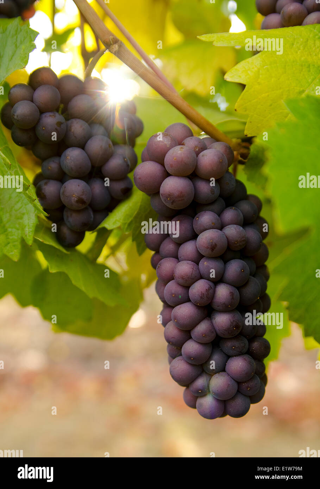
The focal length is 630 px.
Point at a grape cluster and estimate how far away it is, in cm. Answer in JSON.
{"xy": [207, 272], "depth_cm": 28.9}
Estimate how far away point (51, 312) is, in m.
0.373
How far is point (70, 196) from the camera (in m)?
0.313
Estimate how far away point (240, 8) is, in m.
0.407
